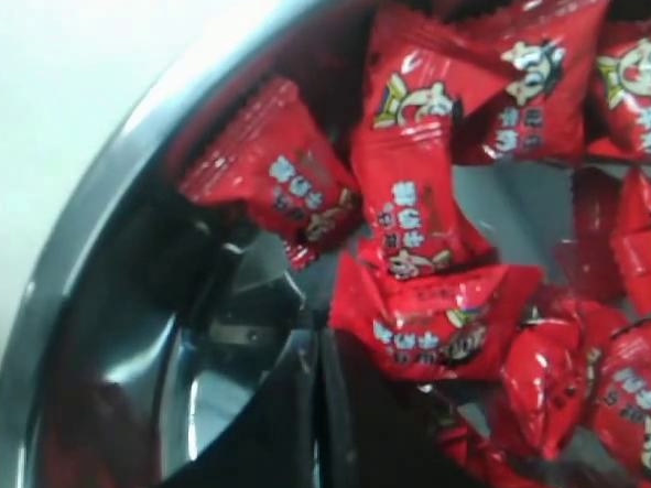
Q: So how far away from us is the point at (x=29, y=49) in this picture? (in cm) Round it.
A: 13
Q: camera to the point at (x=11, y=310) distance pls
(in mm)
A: 136
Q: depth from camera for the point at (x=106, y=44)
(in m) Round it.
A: 0.13
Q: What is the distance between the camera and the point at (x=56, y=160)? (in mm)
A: 130
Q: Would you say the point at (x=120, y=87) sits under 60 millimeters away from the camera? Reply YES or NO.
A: NO
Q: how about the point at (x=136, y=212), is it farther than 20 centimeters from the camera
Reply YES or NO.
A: NO
